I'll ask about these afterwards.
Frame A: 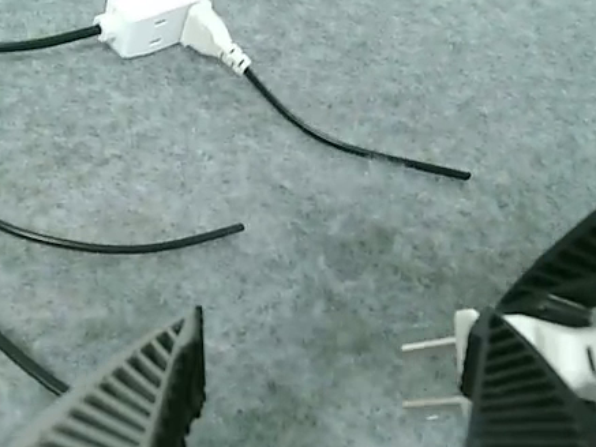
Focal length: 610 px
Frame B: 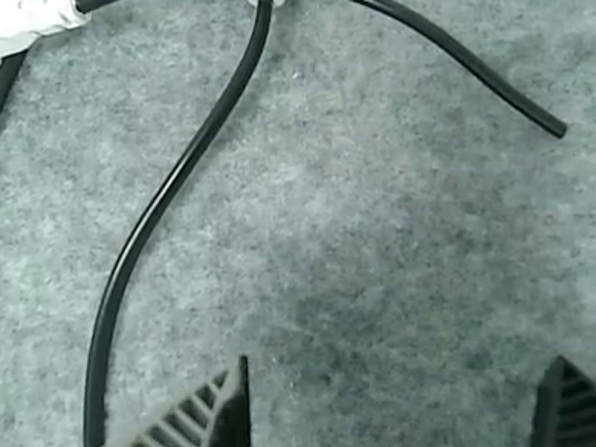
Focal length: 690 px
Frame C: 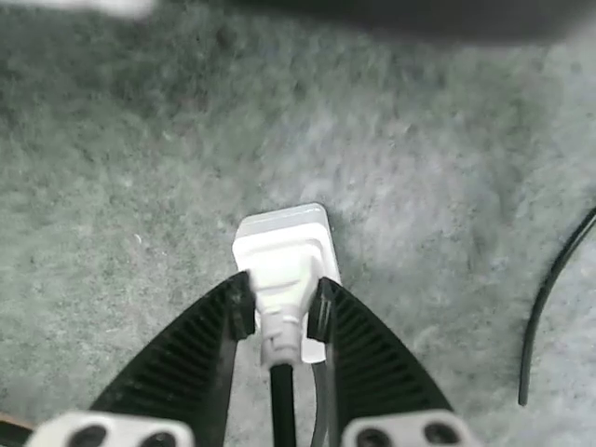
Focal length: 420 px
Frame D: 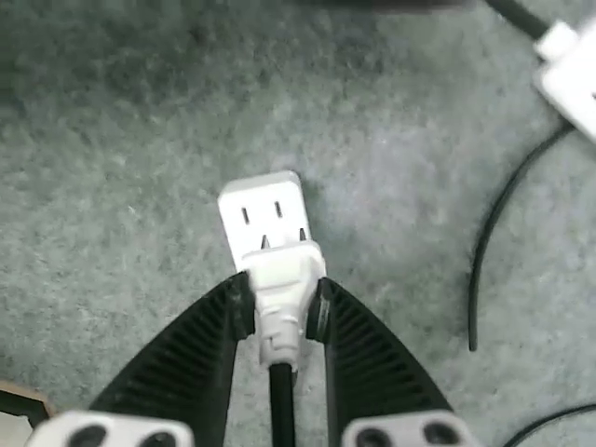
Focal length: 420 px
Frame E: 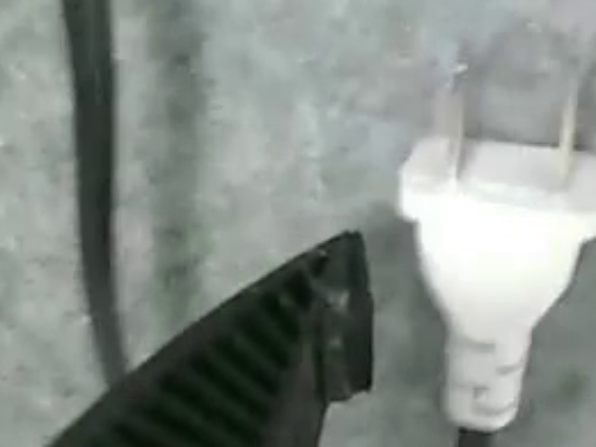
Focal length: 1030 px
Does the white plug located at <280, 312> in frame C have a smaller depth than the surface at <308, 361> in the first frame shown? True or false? true
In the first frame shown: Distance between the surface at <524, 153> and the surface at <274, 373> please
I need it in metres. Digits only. 0.211
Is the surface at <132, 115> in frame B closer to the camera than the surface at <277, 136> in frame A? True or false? true
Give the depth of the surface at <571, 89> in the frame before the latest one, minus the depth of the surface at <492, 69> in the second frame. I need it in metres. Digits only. -0.035
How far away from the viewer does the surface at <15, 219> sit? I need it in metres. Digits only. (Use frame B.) 0.188
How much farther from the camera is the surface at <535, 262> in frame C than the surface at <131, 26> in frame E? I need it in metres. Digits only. 0.032
